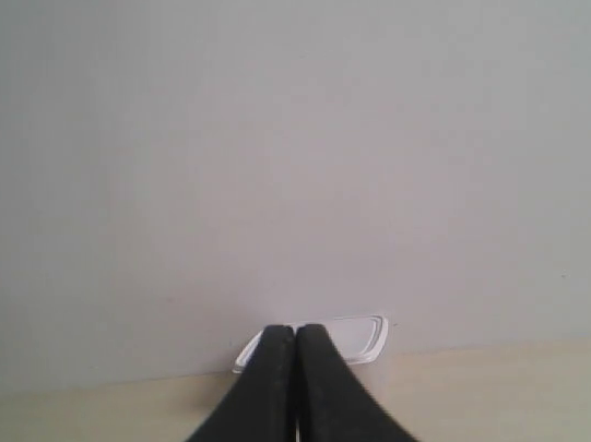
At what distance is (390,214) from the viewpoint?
27.10 inches

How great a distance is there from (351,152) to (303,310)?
0.24 metres

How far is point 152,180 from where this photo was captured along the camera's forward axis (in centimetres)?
74.7

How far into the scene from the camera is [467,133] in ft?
2.10

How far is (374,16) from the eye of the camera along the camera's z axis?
0.62 m

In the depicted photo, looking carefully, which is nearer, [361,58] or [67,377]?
[361,58]

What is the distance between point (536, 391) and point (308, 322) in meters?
0.30

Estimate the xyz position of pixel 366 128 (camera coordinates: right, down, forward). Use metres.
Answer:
(0.087, -0.114, 0.662)

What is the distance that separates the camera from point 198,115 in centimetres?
70.5

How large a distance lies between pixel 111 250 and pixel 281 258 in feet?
0.84

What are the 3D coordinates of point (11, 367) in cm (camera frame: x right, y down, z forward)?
(-47.4, 24.4, 90.4)

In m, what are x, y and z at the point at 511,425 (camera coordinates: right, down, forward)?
(0.212, 0.201, 0.539)

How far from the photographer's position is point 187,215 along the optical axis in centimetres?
75.2

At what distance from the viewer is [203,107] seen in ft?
2.30

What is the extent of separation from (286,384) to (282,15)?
61.4cm

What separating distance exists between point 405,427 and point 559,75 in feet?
1.37

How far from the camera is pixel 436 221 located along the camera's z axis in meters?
0.68

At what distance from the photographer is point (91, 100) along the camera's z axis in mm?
729

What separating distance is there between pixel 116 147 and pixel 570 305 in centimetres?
62.3
